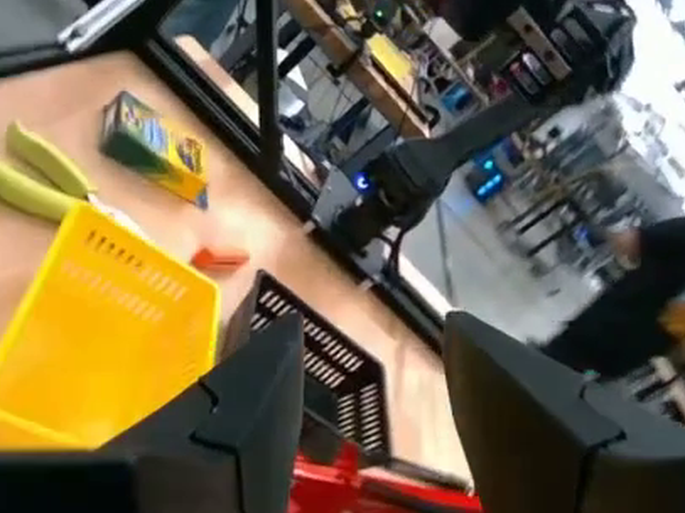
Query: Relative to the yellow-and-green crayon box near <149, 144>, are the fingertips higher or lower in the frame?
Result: Lower.
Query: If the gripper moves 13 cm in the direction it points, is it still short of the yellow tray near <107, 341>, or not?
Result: Yes.
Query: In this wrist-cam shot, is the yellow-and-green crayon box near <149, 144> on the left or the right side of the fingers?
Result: Left.
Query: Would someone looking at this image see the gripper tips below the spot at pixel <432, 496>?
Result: No.
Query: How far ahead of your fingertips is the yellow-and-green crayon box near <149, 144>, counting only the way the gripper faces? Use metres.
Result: 0.392 m.
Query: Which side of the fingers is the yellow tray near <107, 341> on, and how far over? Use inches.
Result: 6.1 in left.
